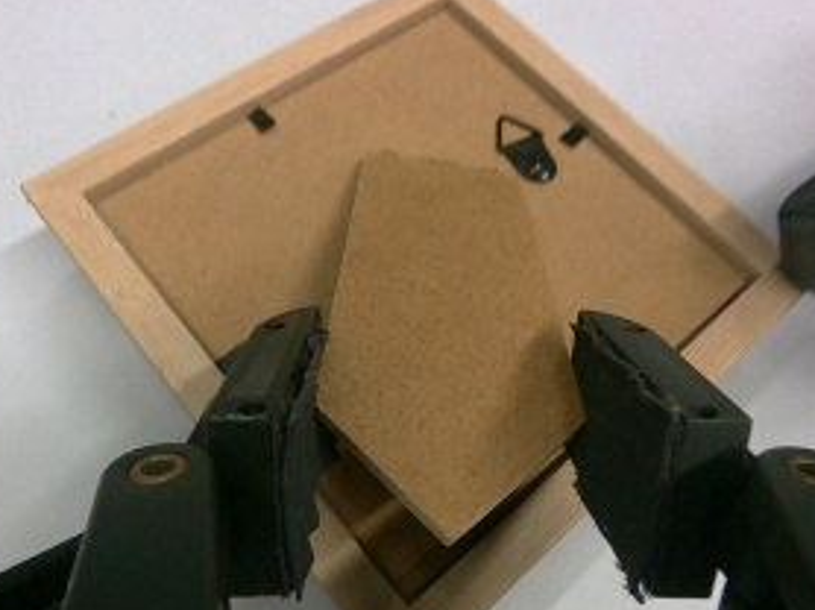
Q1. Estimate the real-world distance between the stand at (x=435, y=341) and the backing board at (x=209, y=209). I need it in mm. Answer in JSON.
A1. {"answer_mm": 67}

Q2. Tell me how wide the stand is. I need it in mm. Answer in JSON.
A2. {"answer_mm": 36}

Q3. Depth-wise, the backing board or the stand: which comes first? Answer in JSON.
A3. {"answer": "stand"}

